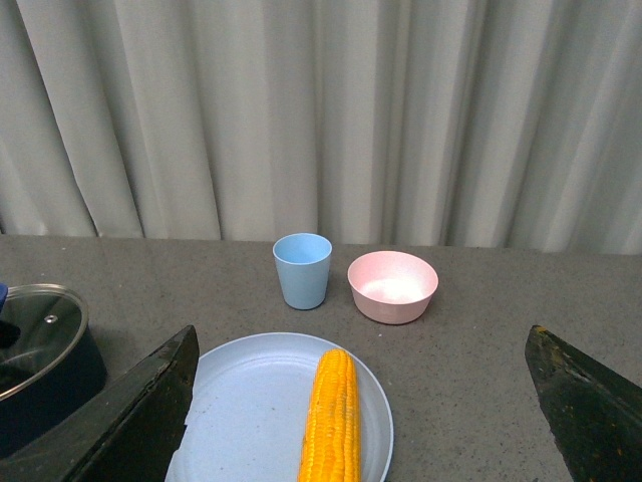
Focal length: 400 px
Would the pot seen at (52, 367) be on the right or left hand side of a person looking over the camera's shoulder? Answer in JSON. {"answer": "left"}
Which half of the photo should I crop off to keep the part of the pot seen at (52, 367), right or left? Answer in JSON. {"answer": "right"}
